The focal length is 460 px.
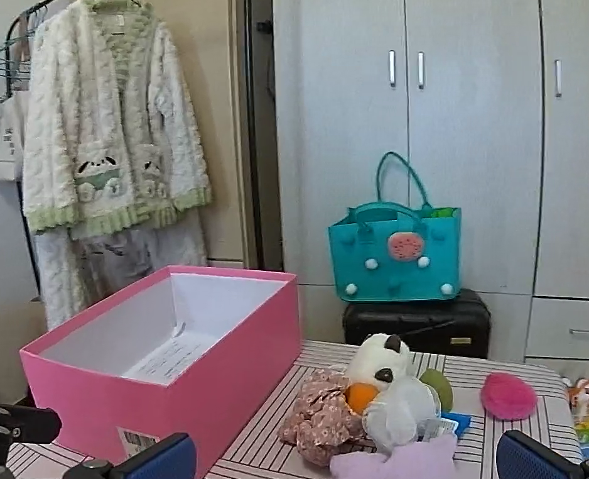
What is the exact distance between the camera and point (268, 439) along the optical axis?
43.2cm

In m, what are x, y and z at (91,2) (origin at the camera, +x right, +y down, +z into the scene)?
(-0.539, -0.647, 1.044)

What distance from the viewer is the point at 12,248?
4.936 feet

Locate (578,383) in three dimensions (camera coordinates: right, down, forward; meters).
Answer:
(0.824, 0.388, 1.133)

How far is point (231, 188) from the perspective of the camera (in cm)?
145.9

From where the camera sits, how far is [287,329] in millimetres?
560

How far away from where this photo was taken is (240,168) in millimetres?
1446

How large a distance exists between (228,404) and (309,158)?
0.917 meters

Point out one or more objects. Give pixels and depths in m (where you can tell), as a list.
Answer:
- floral cloth (319,420): 0.370 m
- orange toy (359,395)

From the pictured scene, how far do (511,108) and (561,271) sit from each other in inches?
17.95

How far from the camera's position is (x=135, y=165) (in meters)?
1.214

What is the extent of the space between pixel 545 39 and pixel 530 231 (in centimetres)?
51.8

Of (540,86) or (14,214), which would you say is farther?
(14,214)

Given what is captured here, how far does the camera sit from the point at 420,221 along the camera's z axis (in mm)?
1025

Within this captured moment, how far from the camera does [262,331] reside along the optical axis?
49.7 centimetres

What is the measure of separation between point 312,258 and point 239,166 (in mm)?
379

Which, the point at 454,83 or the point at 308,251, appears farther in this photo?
the point at 308,251

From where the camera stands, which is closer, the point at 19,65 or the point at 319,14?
the point at 319,14
